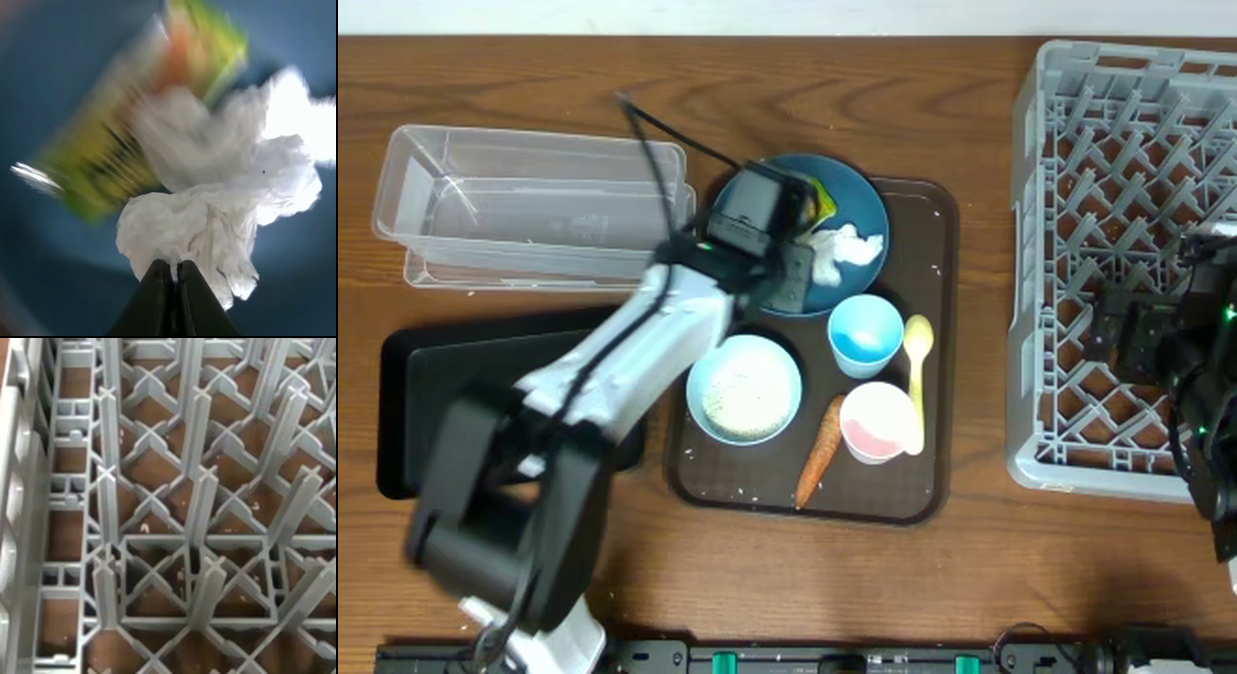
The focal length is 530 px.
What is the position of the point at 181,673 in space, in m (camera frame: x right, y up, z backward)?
(0.008, -0.097, -0.306)

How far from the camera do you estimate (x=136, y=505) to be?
0.357 meters

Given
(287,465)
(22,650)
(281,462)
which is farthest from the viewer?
(287,465)

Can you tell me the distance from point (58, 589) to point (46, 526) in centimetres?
4.7

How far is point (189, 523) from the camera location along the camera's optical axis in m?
0.323

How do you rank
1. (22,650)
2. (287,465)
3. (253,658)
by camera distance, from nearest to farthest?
(22,650)
(253,658)
(287,465)

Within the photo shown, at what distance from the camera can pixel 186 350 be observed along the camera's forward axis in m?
0.360

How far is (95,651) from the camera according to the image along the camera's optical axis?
308 millimetres

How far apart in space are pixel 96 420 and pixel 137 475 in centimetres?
5.3

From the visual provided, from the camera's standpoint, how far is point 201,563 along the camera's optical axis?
335 millimetres

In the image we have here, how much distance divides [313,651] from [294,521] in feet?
0.252

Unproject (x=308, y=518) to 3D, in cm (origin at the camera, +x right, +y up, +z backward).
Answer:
(9.1, -0.9, -35.8)

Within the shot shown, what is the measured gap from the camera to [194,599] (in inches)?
11.64

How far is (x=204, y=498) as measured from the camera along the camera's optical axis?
293mm

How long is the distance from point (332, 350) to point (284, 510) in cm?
17.5

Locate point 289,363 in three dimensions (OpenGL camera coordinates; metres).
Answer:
(0.092, 0.110, -0.430)

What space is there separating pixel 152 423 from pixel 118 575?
12.5 cm

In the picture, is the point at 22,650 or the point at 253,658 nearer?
the point at 22,650

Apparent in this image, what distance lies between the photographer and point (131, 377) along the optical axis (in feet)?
1.338

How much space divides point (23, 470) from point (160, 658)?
0.135 meters

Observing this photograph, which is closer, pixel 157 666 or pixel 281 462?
pixel 157 666

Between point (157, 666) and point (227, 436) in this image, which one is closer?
point (157, 666)

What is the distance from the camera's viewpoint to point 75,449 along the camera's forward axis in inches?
14.87
